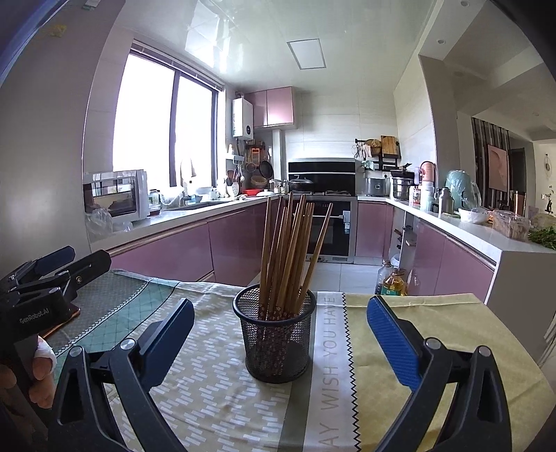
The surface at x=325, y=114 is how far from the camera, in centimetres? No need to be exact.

250

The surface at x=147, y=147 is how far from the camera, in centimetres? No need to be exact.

135

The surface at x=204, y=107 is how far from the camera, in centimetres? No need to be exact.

199

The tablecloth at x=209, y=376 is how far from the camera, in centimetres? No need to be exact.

21

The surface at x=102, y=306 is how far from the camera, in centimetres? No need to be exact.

32

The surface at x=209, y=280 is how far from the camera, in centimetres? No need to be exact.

122

